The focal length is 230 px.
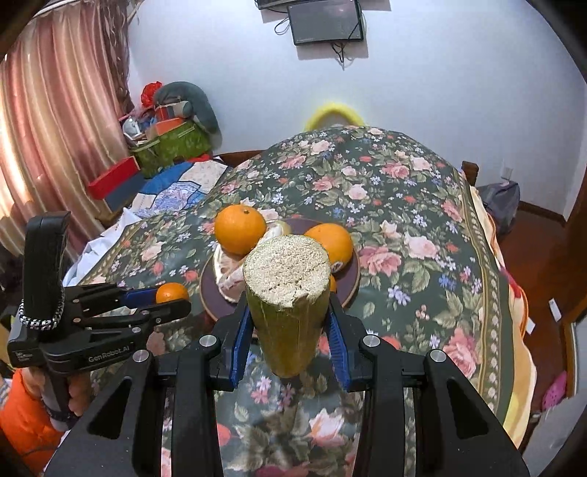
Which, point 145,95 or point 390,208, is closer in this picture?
point 390,208

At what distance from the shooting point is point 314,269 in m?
0.09

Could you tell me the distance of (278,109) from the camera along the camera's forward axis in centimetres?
131.3

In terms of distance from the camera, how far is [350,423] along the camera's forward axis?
0.14 m

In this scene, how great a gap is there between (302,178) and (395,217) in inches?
7.98

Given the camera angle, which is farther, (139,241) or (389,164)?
(389,164)

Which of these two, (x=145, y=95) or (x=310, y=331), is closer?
(x=310, y=331)

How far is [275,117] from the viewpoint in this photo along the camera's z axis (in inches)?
53.74

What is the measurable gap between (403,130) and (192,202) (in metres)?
1.24

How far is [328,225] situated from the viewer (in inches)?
10.18

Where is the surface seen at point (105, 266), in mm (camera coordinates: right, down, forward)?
(-397, 51, 382)

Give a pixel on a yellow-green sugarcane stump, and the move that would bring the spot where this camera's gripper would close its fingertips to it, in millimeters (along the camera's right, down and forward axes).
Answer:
[288,294], offset (0, -18, -46)

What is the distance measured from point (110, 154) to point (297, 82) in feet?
4.72

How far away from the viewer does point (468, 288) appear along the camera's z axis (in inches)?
8.32

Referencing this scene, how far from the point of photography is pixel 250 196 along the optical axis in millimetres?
435

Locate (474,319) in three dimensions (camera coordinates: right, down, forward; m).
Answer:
(0.220, 0.089, 0.185)

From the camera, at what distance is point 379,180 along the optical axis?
0.42m

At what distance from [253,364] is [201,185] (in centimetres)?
87.7
